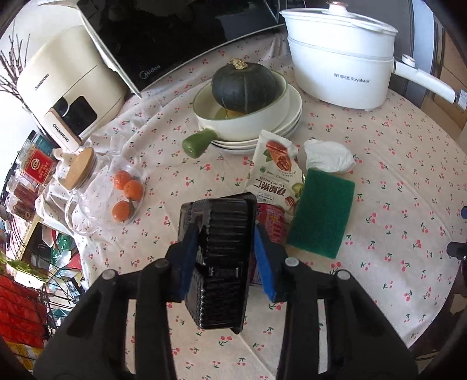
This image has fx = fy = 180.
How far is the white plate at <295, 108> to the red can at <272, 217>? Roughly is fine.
It comes to 16 cm.

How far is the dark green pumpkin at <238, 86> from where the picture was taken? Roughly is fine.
The dark green pumpkin at <238, 86> sits about 21 cm away.

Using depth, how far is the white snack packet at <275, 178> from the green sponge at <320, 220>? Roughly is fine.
Close to 8 cm.

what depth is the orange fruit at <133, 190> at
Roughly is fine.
Close to 29 cm.

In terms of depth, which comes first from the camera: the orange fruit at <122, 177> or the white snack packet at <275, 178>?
The closer one is the white snack packet.

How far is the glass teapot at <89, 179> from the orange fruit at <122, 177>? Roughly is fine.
roughly 9 cm

